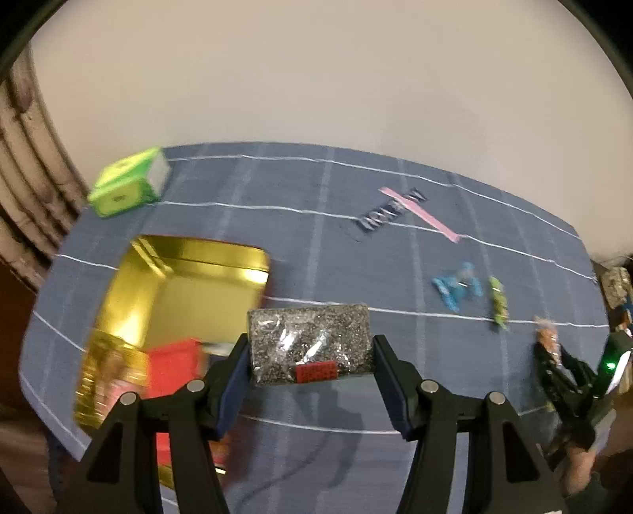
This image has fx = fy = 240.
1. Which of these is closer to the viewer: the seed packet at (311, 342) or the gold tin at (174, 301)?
the seed packet
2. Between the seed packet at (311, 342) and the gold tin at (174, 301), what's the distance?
207 mm
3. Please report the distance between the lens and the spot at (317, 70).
283 mm
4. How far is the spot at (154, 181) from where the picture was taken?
307 mm
